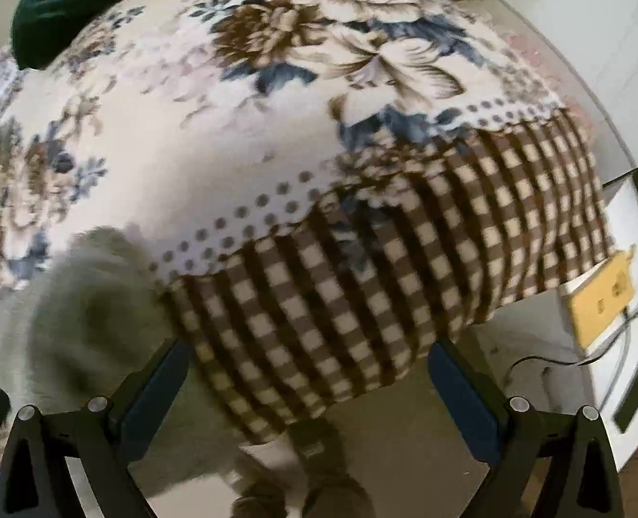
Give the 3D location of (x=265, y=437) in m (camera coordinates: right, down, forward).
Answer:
(-0.049, 0.167, 0.230)

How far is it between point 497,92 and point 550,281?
216mm

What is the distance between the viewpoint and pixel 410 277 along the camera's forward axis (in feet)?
0.72

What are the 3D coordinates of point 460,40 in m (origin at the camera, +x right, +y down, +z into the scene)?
(0.179, -0.269, 0.250)

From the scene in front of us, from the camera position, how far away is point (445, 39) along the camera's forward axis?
0.817ft

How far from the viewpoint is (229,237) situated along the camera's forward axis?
0.23 m

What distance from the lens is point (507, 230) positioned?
22.3cm

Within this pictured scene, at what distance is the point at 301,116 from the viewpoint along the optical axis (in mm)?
243

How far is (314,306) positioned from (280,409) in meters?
0.10

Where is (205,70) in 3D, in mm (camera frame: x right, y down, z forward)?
(-123, -208, 252)

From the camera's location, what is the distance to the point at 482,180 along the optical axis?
223 mm

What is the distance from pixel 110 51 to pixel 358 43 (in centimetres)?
35.8

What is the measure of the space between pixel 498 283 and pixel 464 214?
0.08 metres

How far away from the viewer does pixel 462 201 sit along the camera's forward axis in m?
0.22

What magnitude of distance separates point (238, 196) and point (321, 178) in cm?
7.1

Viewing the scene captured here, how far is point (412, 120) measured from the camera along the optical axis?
0.24 meters

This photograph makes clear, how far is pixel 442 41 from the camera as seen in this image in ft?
0.82

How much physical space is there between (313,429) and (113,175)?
2.055ft
